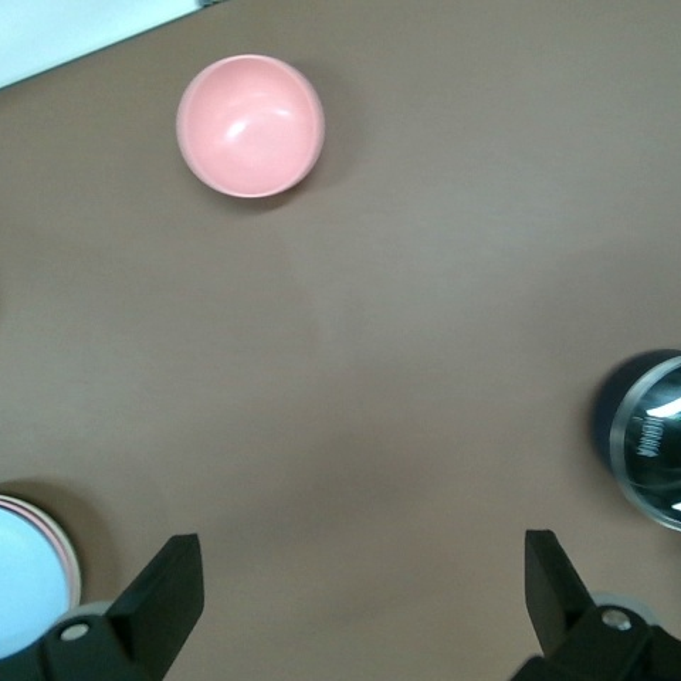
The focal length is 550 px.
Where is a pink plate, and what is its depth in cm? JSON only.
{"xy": [250, 119], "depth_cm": 57.0}
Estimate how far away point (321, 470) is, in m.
0.606
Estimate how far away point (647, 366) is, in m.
0.542
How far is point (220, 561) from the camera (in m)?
0.617
